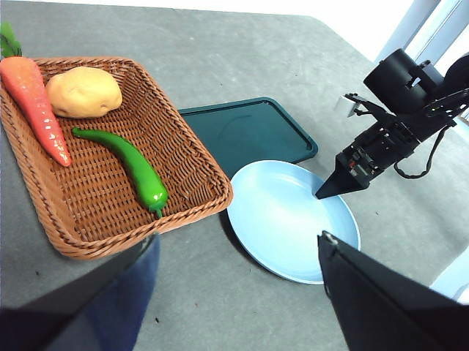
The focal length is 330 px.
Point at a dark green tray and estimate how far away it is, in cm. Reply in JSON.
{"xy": [253, 131], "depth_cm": 57.7}
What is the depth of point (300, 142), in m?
0.605
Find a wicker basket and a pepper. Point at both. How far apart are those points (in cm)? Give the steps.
Wicker basket: pixel (192, 156), depth ≈ 42.6 cm
Pepper: pixel (128, 167), depth ≈ 39.7 cm
Gap in the image plane ≈ 7.3 cm
Depth gap = 42.6 - 39.7 = 2.9 cm
Total distance = √(gap in the image plane² + depth gap²) = √(7.3² + 2.9²) = 7.9 cm
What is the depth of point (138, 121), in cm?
48.5
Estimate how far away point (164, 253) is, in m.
0.377
